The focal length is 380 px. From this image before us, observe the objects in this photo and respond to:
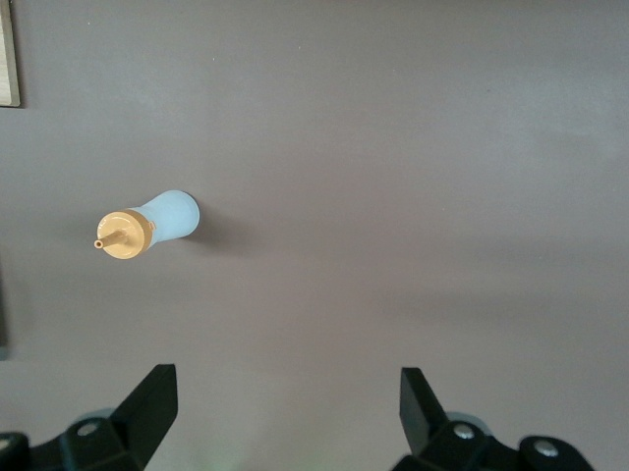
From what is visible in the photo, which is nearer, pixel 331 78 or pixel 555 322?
pixel 331 78

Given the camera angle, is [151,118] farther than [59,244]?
No

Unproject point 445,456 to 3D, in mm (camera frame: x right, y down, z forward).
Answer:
(32, 55, 94)

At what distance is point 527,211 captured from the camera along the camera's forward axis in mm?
548

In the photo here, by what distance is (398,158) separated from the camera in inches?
21.21

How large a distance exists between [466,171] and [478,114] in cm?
7.9

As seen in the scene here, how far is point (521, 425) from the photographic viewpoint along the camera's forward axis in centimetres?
62.5

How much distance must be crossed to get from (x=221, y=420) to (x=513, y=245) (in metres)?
0.551

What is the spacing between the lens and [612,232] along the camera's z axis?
0.550 m

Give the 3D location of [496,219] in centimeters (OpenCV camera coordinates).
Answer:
(26.2, -2.6, 55.2)

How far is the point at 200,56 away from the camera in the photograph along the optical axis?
52.0cm

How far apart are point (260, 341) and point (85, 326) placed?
28.8 cm

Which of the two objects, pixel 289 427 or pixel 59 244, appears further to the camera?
pixel 289 427

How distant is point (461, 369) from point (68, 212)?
0.661 meters

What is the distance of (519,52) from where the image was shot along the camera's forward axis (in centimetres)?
50.3

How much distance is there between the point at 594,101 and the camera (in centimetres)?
51.3

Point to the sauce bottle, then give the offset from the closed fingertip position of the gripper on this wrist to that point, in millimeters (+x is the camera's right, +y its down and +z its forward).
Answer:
(147, 228), offset (-176, -70, 255)

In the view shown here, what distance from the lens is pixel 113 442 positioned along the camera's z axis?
0.340 feet
